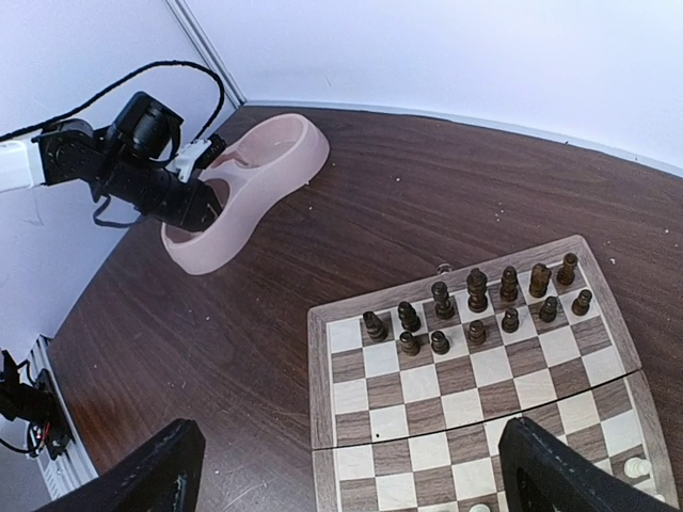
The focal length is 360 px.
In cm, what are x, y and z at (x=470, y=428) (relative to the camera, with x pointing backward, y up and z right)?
(-25.0, -13.7, 9.6)

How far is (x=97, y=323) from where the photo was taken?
52.5 centimetres

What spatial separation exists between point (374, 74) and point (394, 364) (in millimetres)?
458

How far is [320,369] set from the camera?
1.061 feet

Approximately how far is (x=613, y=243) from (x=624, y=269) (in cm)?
3.3

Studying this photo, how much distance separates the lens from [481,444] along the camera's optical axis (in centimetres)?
23.9

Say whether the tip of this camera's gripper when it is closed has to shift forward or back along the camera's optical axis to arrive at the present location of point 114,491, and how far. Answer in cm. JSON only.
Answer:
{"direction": "back", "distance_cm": 3.9}

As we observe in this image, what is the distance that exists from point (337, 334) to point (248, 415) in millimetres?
134

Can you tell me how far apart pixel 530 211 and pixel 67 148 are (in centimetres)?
51.5

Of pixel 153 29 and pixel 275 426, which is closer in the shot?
pixel 275 426

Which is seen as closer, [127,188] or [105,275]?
[127,188]

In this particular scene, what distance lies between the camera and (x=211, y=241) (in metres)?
0.463

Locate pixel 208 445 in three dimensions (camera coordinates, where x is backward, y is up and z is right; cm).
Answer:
(-33.8, -21.0, -15.1)

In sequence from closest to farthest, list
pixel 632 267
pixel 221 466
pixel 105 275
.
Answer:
1. pixel 632 267
2. pixel 221 466
3. pixel 105 275

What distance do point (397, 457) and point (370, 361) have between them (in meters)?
0.089

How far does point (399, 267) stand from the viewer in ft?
1.269

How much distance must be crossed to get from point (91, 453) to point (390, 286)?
486 mm

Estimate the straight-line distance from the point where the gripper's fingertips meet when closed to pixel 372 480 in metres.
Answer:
0.204

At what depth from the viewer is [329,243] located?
441 millimetres

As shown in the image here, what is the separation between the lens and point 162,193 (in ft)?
1.336

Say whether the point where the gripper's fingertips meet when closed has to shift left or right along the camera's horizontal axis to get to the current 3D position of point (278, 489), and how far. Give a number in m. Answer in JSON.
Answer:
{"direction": "left", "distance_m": 0.067}

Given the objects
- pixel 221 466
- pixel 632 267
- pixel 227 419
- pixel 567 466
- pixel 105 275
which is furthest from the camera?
pixel 105 275

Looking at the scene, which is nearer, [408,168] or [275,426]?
[275,426]

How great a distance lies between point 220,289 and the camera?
46.2 centimetres

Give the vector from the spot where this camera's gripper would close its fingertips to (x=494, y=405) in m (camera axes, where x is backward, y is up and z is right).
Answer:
(-0.160, -0.066, 0.115)

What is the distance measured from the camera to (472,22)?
0.377 meters

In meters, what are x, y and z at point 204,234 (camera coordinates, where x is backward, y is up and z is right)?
(-0.455, 0.025, -0.189)
